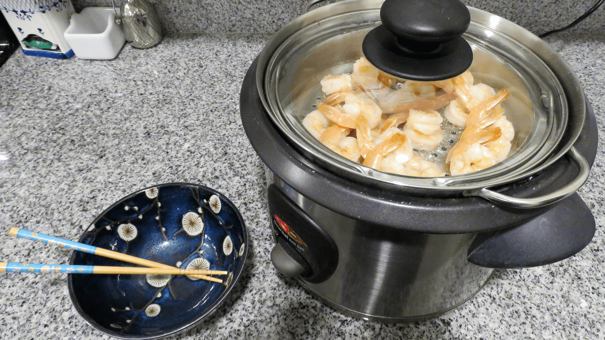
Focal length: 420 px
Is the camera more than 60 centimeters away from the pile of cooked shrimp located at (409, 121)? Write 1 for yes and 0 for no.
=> 0
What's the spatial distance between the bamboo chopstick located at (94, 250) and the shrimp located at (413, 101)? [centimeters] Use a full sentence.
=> A straight line from the bamboo chopstick located at (94, 250) to the shrimp located at (413, 101) would be 32.0 centimeters long.
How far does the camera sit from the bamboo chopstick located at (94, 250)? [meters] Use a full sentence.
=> The distance between the lens and the bamboo chopstick located at (94, 250) is 0.386 meters.
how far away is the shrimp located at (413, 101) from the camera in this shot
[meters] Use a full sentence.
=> The shrimp located at (413, 101) has a depth from the camera of 0.358 meters.
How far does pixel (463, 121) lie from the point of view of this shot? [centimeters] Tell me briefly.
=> From the lens, pixel (463, 121) is about 35.7 centimeters away.
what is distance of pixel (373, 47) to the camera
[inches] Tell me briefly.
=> The distance from the camera to pixel (373, 47) is 12.7 inches.
